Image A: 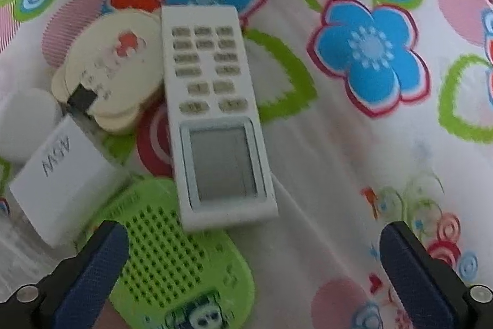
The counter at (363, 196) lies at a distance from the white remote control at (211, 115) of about 3.5 in.
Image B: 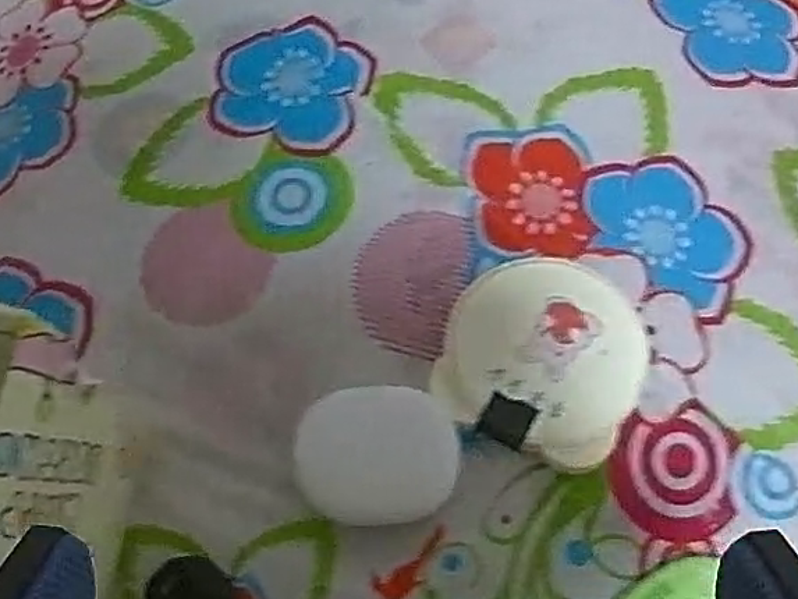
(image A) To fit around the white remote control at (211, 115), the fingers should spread 1.7 in.
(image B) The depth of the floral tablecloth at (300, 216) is 13.5 in.
